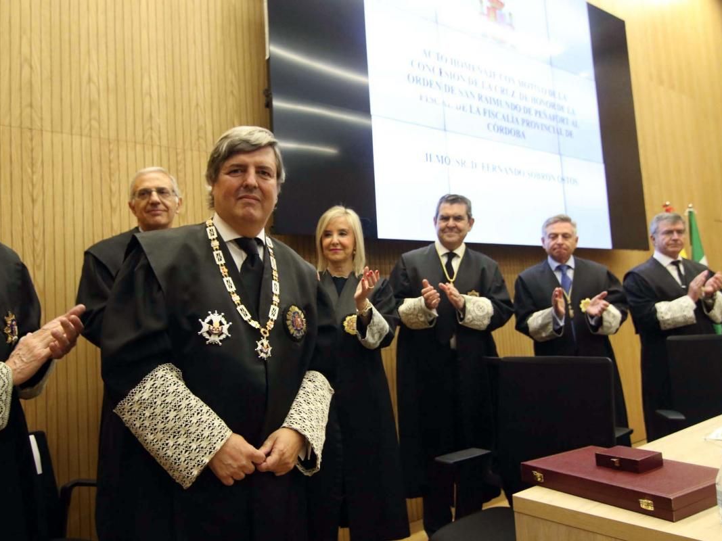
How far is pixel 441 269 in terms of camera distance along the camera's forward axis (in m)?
3.03

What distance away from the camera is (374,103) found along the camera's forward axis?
3.48 meters

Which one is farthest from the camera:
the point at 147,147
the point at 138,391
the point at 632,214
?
the point at 632,214

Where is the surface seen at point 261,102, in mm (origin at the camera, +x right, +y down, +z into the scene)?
(-557, -941, 3186)

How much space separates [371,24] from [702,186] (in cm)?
485

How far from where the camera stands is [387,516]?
2402 mm

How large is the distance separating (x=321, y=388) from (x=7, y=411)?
2.48 ft

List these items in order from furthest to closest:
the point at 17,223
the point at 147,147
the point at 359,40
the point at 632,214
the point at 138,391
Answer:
1. the point at 632,214
2. the point at 359,40
3. the point at 147,147
4. the point at 17,223
5. the point at 138,391

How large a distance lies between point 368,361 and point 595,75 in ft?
13.5

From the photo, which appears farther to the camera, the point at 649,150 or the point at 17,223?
the point at 649,150

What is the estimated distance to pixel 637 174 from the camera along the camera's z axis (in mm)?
5443

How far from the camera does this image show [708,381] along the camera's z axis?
2.57 meters

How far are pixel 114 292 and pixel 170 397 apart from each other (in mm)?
291

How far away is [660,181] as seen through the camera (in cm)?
596

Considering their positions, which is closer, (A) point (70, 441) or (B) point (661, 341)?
(A) point (70, 441)

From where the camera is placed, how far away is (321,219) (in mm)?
2699

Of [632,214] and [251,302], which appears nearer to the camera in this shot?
[251,302]

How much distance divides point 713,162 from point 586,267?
14.6 ft

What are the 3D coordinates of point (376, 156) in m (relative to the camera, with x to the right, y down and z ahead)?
(0.09, -0.69, 3.45)

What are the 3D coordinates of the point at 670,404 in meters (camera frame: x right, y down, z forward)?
(1.86, 0.81, 3.49)

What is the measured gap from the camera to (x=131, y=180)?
8.60ft

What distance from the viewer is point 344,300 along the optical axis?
2518 millimetres

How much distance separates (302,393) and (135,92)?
6.57 ft
